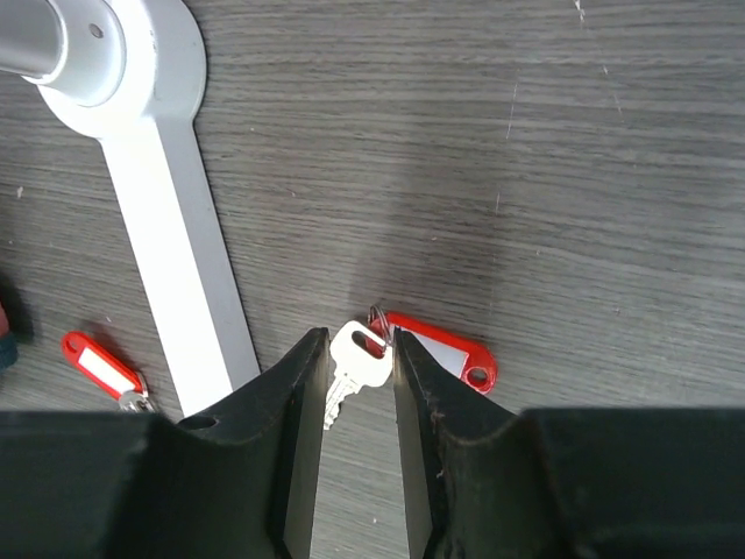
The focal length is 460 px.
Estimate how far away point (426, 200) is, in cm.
15.4
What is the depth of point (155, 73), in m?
0.151
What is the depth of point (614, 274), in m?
0.139
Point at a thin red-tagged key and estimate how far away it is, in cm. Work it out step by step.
Location: (89, 358)
Opposite edges: (63, 338), (134, 392)
Span in pixels = √((134 − 63)² + (392 − 338)²) = 89 px
True span ≈ 4.2 cm
Depth = focal length × true span / span in pixels = 460 × 4.2 / 89 = 21.7 cm
